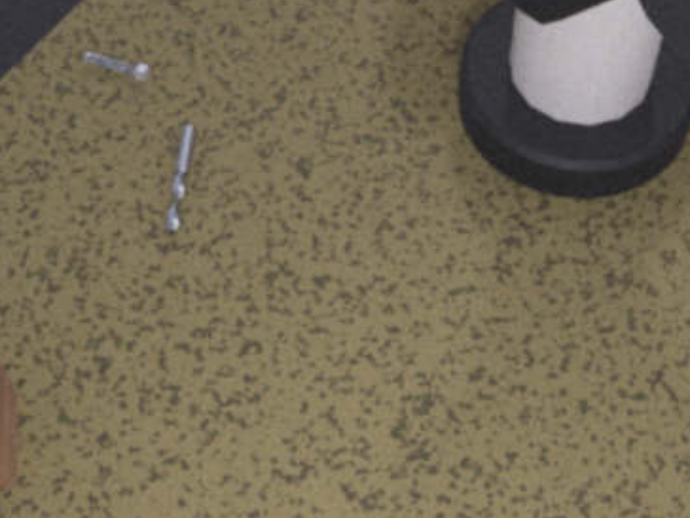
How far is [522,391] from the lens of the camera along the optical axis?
68.2cm

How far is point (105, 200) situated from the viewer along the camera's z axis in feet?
2.456

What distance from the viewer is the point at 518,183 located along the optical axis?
2.431ft

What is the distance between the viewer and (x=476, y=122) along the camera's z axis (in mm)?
734

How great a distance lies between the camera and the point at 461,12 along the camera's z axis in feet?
2.662

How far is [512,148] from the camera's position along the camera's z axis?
72.0cm

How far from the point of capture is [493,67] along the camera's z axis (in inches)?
29.31
